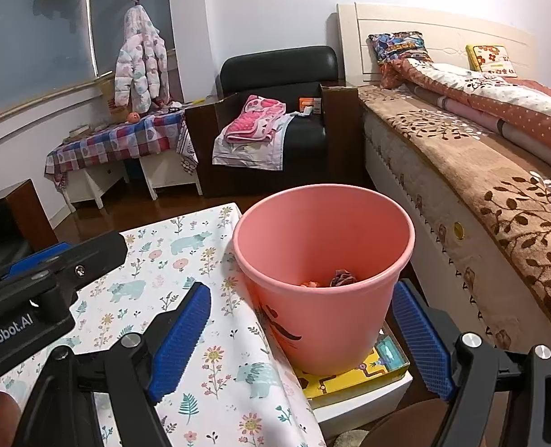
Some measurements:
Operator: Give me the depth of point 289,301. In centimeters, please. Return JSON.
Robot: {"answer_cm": 27.1}
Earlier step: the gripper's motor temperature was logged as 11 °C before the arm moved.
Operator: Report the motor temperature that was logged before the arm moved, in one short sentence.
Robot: The logged motor temperature was 11 °C.
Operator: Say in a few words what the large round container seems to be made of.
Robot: Smooth plastic
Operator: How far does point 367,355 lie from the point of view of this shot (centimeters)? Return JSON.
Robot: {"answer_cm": 39.8}
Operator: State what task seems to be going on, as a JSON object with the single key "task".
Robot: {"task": "placing items into or taking them out of a round container"}
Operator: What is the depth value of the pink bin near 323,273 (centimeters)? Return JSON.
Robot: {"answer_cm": 48.4}
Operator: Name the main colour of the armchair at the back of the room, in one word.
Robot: Black
